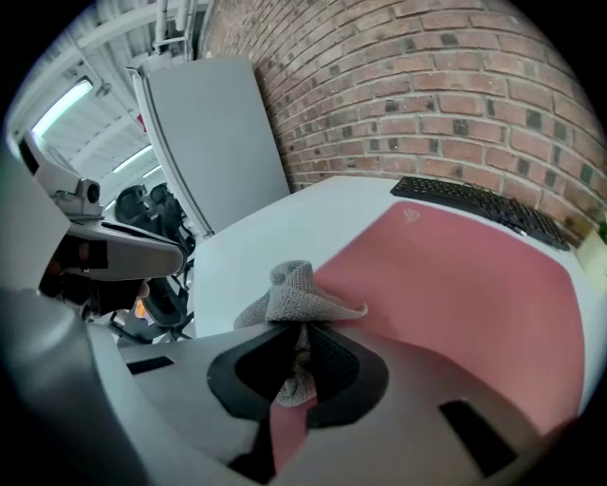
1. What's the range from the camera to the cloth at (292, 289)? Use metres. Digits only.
0.11
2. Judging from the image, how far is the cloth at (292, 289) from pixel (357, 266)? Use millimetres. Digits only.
100
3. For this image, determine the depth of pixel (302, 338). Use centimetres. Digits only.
10
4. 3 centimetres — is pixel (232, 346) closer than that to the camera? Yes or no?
No.
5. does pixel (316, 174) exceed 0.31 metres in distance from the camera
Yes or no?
Yes.
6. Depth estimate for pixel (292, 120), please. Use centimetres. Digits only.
55
